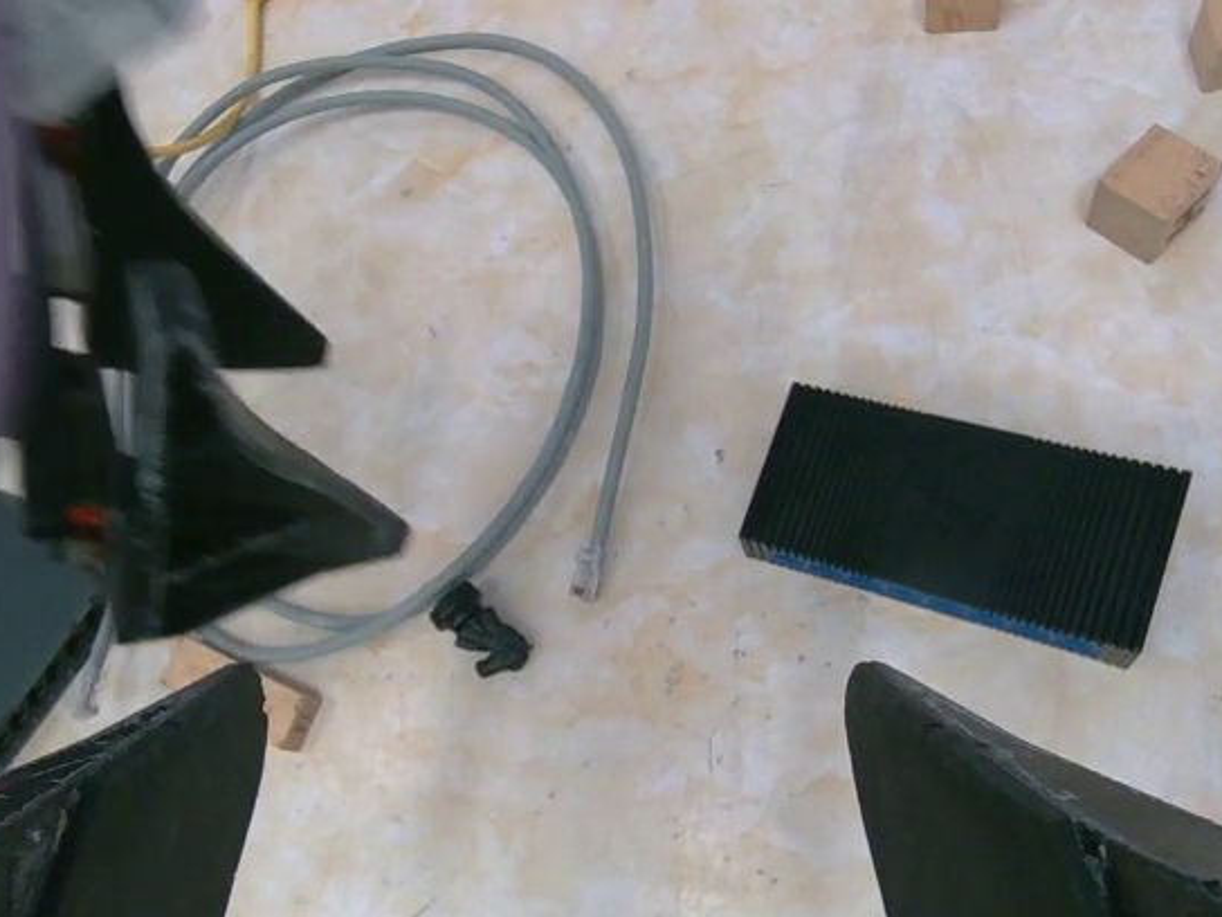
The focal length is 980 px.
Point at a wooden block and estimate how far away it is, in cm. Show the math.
Location: (1157, 185)
Edge pixels: (1115, 166), (1193, 219)
Size in the image = √((1193 - 1115)² + (219 - 166)²) = 94 px
Real size ≈ 3.4 cm
Depth = focal length × real size / size in the image = 980 × 3.4 / 94 = 35.4 cm
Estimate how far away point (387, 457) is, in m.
0.455
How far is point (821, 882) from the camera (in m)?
0.349
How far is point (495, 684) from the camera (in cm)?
40.8
